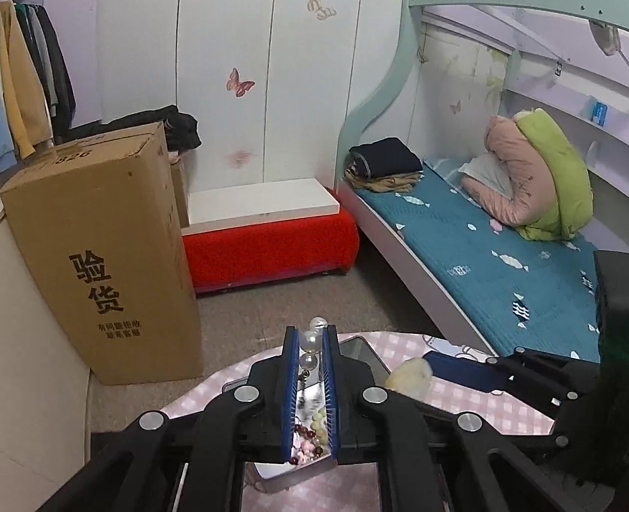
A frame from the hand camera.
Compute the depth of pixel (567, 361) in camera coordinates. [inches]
5.7 inches.
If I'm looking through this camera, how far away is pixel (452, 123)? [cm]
159.8 centimeters.
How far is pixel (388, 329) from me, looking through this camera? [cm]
128.6 centimeters.
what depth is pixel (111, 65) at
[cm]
88.9 centimeters.
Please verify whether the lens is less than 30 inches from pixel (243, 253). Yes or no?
No.
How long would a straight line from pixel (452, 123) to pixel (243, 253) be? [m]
1.414 meters.
